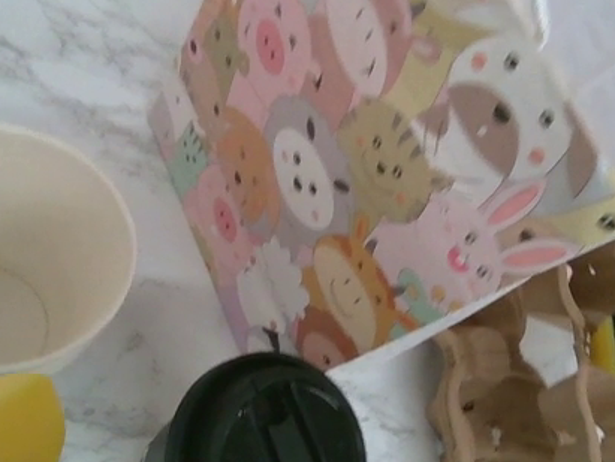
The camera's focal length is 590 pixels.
camera range to the spot at pixel x=485, y=32: 18.7 cm
the spot at pixel x=473, y=216 depth value: 20.9 cm
the spot at pixel x=359, y=340 range from camera: 28.3 cm
the spot at pixel x=406, y=47-the spot at pixel x=226, y=349 closer to camera: the spot at pixel x=406, y=47
